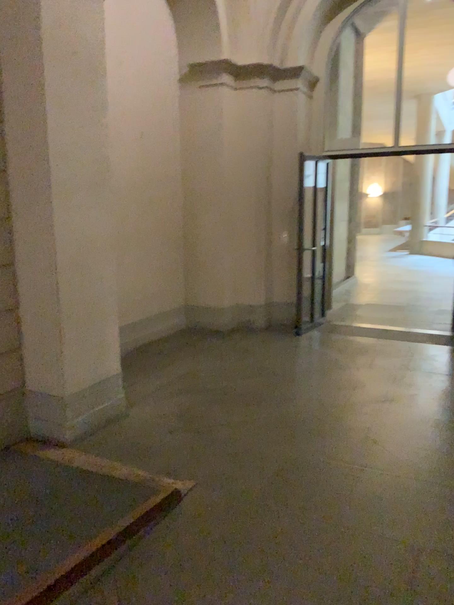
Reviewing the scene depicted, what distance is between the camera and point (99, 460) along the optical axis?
297 centimetres

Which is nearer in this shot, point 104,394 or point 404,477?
point 404,477

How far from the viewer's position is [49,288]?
313 cm

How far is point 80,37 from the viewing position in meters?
3.11

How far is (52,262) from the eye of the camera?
309cm

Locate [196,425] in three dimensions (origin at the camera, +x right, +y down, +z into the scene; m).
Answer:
(-0.22, 0.88, 3.57)

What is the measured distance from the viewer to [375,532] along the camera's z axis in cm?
239

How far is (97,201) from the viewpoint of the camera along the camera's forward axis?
11.0 feet

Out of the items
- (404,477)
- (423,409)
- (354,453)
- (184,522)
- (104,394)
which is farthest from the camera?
(423,409)

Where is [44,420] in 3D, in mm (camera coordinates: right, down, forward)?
(-1193, 782, 3297)

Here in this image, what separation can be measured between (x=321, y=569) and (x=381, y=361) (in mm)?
3005

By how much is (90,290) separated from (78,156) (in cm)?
86

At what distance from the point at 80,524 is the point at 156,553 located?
387 millimetres

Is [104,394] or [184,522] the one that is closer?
[184,522]

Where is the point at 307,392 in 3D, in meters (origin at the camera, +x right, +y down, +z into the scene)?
(0.66, 0.76, 4.18)

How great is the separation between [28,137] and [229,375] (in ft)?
8.43

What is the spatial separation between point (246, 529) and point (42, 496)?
3.48 ft

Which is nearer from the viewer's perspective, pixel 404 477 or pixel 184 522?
pixel 184 522

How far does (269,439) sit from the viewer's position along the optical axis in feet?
11.0

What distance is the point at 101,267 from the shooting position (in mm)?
3432

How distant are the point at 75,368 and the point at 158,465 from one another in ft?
2.78

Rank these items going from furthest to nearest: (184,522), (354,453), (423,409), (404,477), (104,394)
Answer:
1. (423,409)
2. (104,394)
3. (354,453)
4. (404,477)
5. (184,522)

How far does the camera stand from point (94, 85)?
322 centimetres
